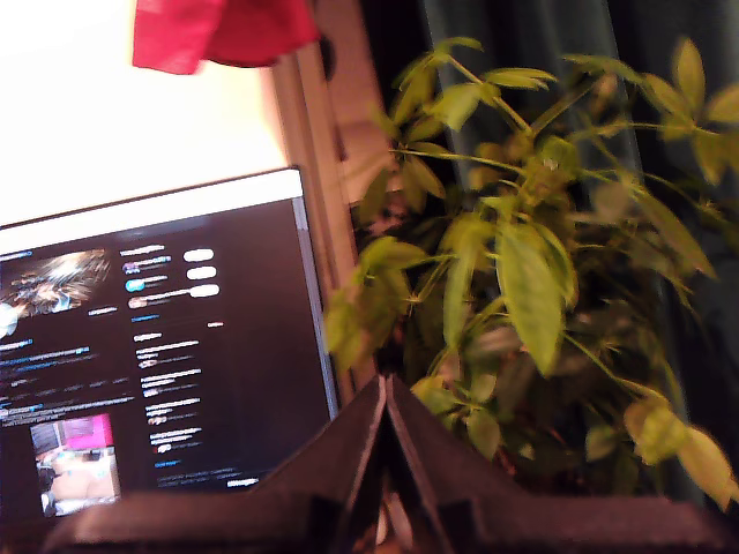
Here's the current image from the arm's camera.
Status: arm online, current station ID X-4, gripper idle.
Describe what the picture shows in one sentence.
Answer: A tilted, slightly blurry view shows a lit screen with a dark web page on the left, a leafy plant on the right, a red item hanging at the top and dark gripper jaws at the bottom.
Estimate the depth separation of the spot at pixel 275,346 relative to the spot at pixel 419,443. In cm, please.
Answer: about 43.0 cm
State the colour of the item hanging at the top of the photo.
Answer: The item hanging at the top is red.
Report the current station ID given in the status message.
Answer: The current station ID is X-4.
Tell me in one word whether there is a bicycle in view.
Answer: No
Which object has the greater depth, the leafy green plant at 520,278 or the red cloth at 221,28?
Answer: the red cloth
